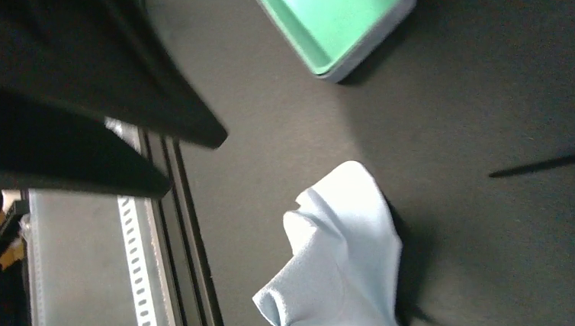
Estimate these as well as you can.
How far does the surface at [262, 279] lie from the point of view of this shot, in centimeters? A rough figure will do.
~23 cm
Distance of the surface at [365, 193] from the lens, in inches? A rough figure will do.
~7 in
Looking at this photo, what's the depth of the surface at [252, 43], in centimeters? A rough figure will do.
~25 cm
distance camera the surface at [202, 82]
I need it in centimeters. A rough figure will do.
~29 cm
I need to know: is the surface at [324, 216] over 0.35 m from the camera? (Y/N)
N
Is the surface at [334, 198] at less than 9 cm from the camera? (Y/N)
N
